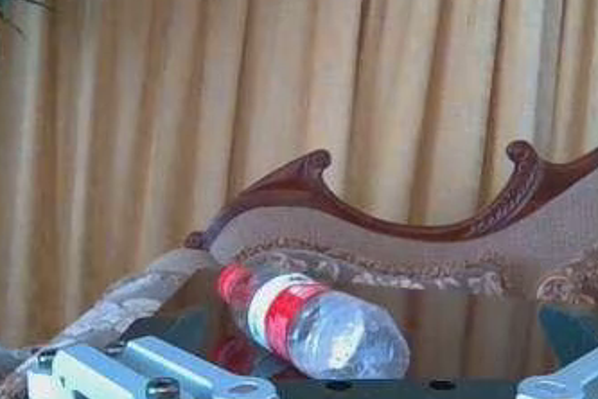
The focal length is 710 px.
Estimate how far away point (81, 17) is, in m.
2.446
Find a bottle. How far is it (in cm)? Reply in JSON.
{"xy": [333, 335], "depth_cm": 46.8}
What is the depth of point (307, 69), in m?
2.486
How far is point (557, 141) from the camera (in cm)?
251.4
